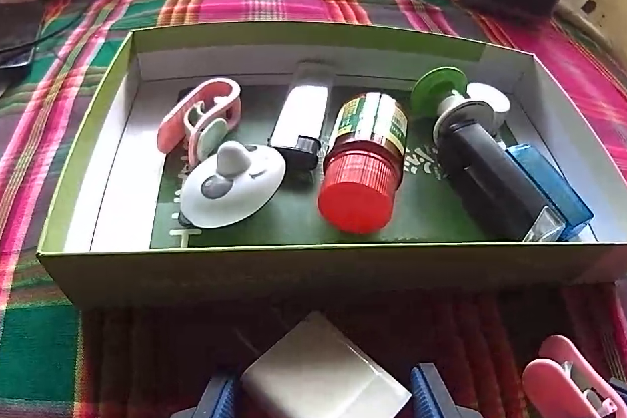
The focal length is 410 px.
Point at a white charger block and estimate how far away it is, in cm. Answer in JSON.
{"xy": [324, 402], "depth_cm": 10.9}
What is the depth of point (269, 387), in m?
0.110
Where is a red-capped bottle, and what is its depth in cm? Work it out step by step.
Location: (364, 161)
Edges: (325, 156), (403, 169)
Span in the image = √((403 − 325)² + (169 − 156)²) = 79 px
Physical span ≈ 3.0 cm
Distance from the camera = focal length × physical span / span in the image = 410 × 3.0 / 79 = 15.6 cm
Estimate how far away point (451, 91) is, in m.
0.187
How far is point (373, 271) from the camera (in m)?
0.127
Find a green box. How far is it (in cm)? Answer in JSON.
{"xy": [324, 272], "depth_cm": 12.4}
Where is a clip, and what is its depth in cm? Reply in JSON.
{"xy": [577, 388], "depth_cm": 10.9}
